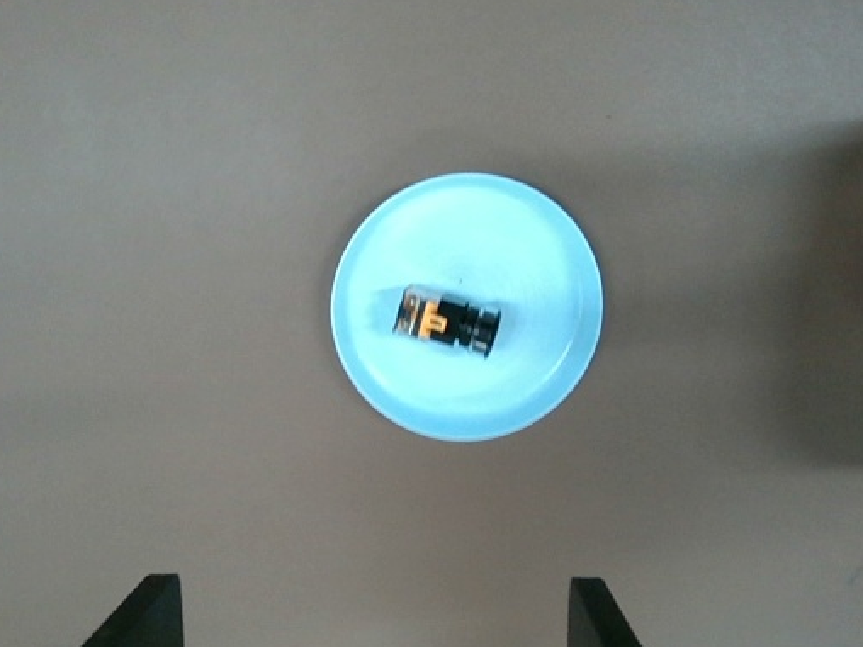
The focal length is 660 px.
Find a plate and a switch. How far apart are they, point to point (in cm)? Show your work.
Plate: pixel (534, 255), depth: about 45.0 cm
Switch: pixel (445, 318), depth: about 42.8 cm
Gap across the image: about 7.6 cm
Depth gap = 45.0 - 42.8 = 2.2 cm
Straight-line distance = sqrt(gap across the image^2 + depth gap^2) = sqrt(7.6^2 + 2.2^2) = 7.9 cm
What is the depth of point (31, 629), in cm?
54.2
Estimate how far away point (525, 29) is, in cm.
41.4
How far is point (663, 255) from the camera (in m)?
0.46
